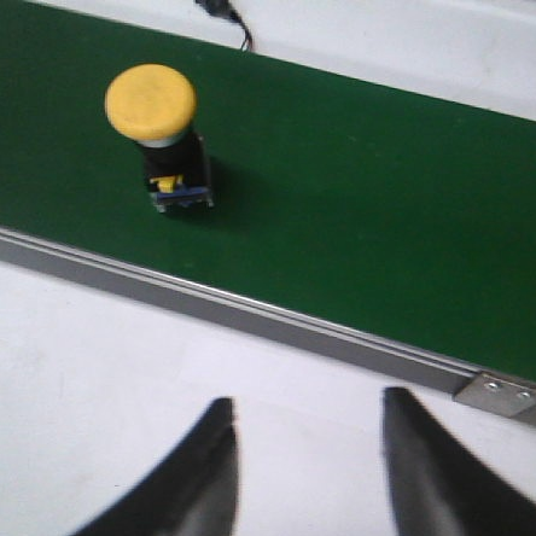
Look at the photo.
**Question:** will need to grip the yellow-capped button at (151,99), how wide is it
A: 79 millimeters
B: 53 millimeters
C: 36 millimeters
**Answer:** C

